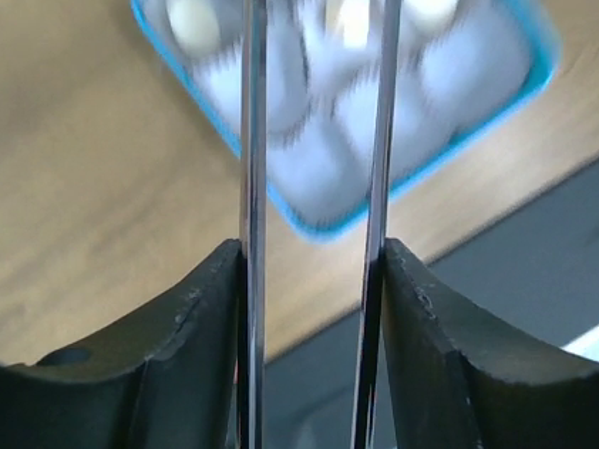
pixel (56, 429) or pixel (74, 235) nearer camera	pixel (56, 429)
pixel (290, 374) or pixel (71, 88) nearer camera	pixel (71, 88)
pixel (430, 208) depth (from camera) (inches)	16
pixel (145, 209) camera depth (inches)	15
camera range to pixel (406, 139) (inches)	14
